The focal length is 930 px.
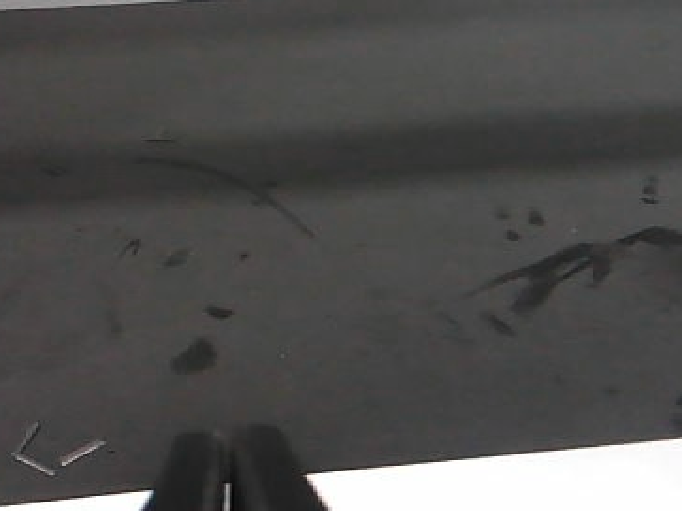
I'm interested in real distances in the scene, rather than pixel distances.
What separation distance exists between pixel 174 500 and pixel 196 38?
2.532 feet

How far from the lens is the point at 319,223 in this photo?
51.2cm

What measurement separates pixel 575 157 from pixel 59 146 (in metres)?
0.331

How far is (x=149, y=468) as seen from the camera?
1.104ft

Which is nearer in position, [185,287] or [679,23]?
[185,287]

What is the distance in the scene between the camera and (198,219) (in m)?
0.514

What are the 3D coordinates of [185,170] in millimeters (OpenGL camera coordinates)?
(-97, 53, -572)

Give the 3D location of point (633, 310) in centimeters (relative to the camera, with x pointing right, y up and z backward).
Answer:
(13.2, -2.5, -44.5)

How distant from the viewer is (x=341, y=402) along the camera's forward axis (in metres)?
0.375

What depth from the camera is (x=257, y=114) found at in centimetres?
66.2

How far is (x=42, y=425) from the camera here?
1.163ft

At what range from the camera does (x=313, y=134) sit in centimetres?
62.6

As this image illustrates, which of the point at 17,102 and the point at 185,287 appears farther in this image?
the point at 17,102

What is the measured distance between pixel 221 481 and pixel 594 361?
1.088 ft

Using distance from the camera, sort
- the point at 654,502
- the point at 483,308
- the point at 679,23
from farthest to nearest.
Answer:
the point at 679,23 → the point at 483,308 → the point at 654,502

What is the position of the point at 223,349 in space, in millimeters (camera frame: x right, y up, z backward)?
(-52, -41, -404)

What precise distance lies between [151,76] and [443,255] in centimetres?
35.2

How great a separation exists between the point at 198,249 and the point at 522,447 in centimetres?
20.2

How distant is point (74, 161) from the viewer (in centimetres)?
58.1

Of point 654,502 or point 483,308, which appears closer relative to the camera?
point 654,502

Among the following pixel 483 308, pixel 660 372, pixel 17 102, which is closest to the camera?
pixel 660 372

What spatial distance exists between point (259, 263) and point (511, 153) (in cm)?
21.1

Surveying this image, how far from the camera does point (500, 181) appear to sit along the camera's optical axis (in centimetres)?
56.6
